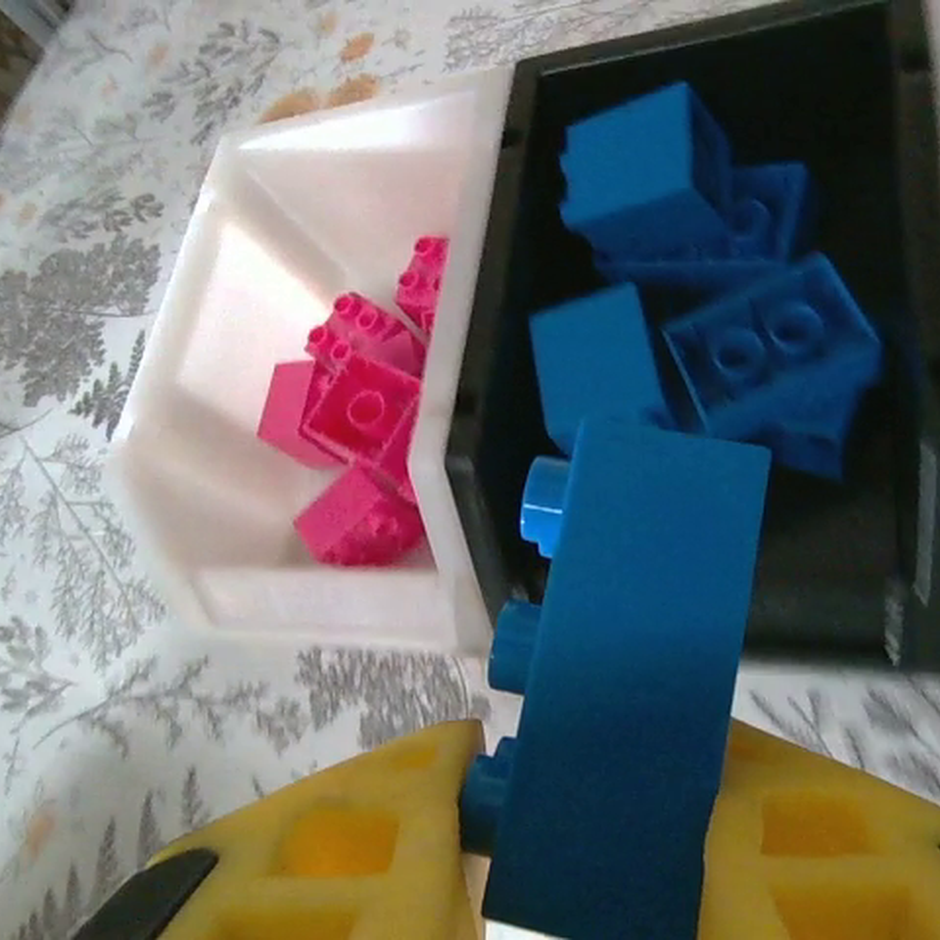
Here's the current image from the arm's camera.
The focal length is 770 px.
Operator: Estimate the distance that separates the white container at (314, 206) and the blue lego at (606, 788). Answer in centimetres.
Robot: 28.8 centimetres
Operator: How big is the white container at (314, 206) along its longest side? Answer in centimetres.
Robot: 18.4 centimetres
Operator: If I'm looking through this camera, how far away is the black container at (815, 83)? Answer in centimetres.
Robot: 21.4 centimetres
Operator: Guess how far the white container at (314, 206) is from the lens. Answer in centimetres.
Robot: 30.5 centimetres
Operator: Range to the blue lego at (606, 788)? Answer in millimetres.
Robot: 74 millimetres
